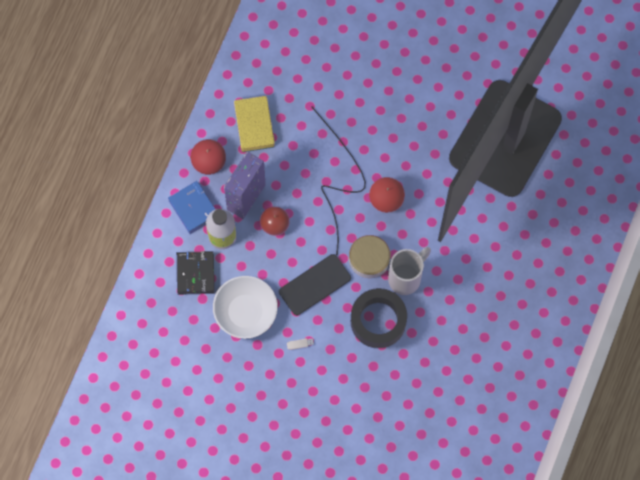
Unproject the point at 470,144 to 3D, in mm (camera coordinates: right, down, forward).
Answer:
(313, -199, 4358)

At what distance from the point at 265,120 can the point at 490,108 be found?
0.471m

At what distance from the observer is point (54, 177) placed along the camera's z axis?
16.588 ft

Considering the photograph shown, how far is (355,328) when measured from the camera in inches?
165.74

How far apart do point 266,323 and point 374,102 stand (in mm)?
531

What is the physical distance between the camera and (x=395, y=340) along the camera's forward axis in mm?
4226

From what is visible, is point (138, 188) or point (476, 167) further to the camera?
point (138, 188)

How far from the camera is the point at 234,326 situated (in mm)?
4251

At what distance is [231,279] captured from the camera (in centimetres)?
424.6

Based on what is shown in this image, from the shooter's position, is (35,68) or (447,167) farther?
(35,68)

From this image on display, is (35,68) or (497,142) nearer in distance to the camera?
(497,142)

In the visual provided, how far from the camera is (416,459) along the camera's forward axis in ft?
13.734

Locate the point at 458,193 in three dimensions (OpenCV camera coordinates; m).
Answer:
(0.263, -0.088, 3.984)

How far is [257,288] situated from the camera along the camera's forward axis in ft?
13.984

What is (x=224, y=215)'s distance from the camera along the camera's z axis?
4173 mm

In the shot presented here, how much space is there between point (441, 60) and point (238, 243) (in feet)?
1.916

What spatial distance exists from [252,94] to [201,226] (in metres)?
0.309
